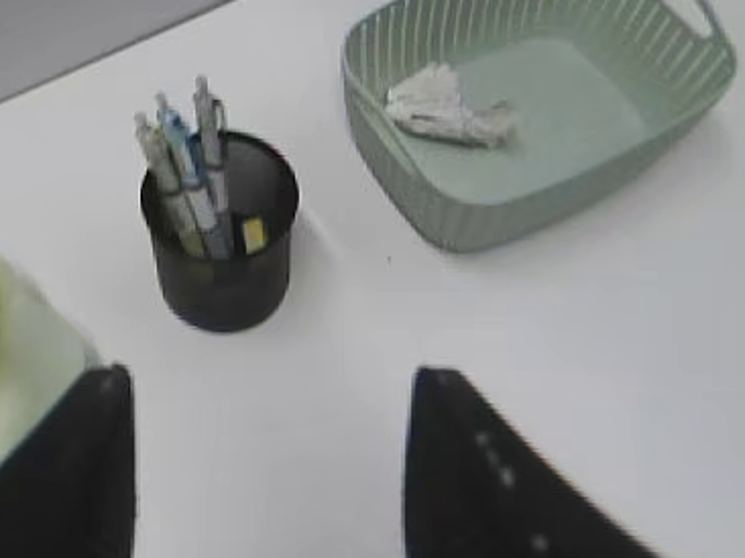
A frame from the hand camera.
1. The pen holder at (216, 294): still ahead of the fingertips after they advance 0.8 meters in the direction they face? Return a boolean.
False
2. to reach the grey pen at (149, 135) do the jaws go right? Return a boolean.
False
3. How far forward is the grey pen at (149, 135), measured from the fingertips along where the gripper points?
Still 37.6 centimeters.
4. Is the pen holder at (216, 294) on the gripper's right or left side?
I'm going with left.
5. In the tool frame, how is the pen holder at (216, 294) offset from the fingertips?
Go 2.1 centimeters to the left, 18.5 centimeters down and 37.9 centimeters forward.
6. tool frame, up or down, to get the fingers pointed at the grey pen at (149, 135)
For pointing at the grey pen at (149, 135), the required vertical shift in the gripper frame is down.
